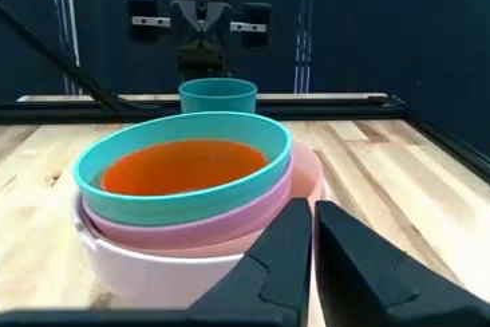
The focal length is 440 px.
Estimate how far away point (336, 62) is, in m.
1.658
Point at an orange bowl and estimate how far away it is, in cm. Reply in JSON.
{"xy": [181, 166], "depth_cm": 36.6}
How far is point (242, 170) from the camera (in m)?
0.354
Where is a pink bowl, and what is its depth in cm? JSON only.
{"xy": [249, 219], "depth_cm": 25.5}
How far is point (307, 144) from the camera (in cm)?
67.2
